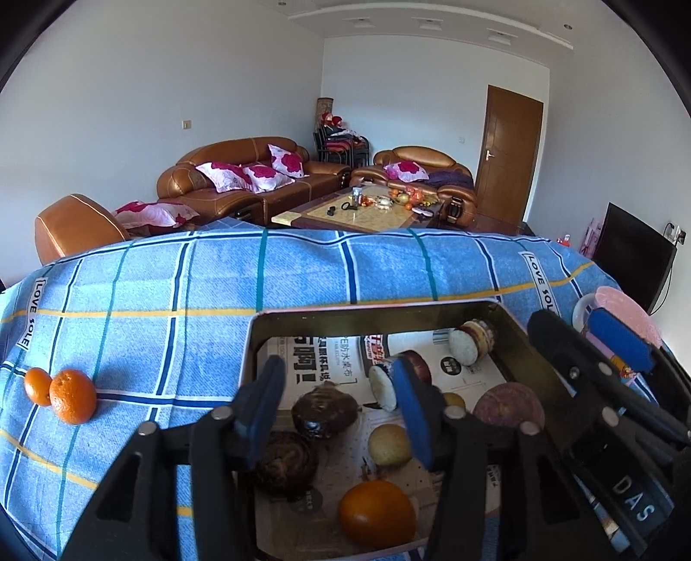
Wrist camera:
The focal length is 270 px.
Q: Between pixel <139, 322> and pixel <338, 130>, how far is it?
A. 6.9 m B. 3.9 m
A: B
Q: What's the distance to pixel <171, 103> from the camera position?
A. 1.5 m B. 2.6 m C. 7.3 m D. 4.3 m
A: A
Q: Compute the depth of pixel <170, 207> in camera coordinates.
A. 0.6 m B. 1.1 m
A: B
Q: How far is pixel <187, 127> from where the picture was taken?
A. 0.3 m B. 0.6 m C. 1.8 m D. 1.0 m
A: C
Q: Please report the distance between the lens and pixel <315, 222>.
A. 1.3 m B. 0.3 m C. 0.5 m D. 0.8 m
A: A
Q: Quick one: depth of pixel <139, 322>?
A. 0.4 m B. 0.2 m
A: B
Q: hey which is further back, pixel <451, 443> or pixel <338, 130>
A. pixel <338, 130> B. pixel <451, 443>
A: A
